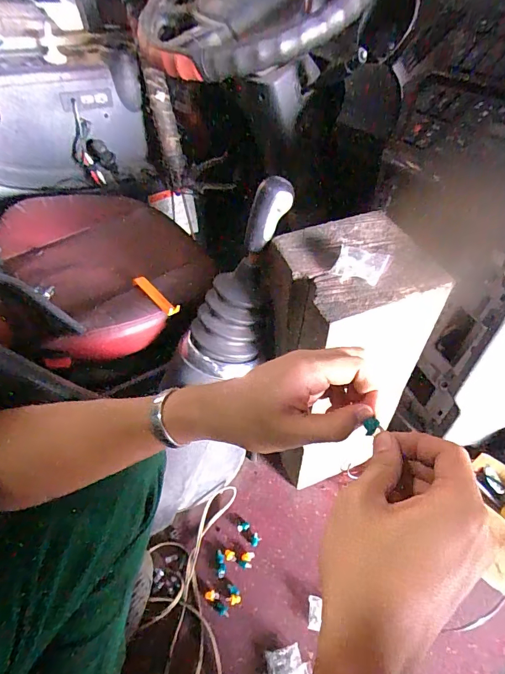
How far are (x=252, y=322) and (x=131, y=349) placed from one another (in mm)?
250

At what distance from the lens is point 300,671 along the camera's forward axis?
22.88 inches

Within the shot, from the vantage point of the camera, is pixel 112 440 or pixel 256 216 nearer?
pixel 112 440

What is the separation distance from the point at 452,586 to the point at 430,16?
0.914 meters

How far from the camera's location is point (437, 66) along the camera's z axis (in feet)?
2.432

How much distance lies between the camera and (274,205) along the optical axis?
23.04 inches

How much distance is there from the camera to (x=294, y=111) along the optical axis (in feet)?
3.170

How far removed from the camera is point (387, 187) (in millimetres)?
782

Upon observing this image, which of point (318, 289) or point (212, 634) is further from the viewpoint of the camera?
point (212, 634)

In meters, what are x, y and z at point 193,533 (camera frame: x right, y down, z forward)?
(-0.114, 0.393, 0.759)

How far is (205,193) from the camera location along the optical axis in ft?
4.207

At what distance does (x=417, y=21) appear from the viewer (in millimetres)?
732

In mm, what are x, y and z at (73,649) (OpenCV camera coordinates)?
(-160, 283, 346)

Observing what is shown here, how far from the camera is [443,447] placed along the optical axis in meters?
0.234

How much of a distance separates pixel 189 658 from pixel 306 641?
0.193m

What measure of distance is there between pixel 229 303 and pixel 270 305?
0.220ft

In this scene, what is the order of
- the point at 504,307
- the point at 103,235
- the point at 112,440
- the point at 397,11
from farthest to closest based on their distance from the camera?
the point at 103,235, the point at 397,11, the point at 504,307, the point at 112,440

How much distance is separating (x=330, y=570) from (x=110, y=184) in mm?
1249

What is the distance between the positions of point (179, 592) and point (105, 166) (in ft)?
3.587

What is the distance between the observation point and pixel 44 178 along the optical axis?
3.801 feet

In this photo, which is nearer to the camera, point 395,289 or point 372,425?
point 372,425

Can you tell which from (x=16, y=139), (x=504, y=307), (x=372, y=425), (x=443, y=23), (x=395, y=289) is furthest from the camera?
(x=16, y=139)

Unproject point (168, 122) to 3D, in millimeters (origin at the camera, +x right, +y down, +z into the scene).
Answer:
(-237, -610, 1214)
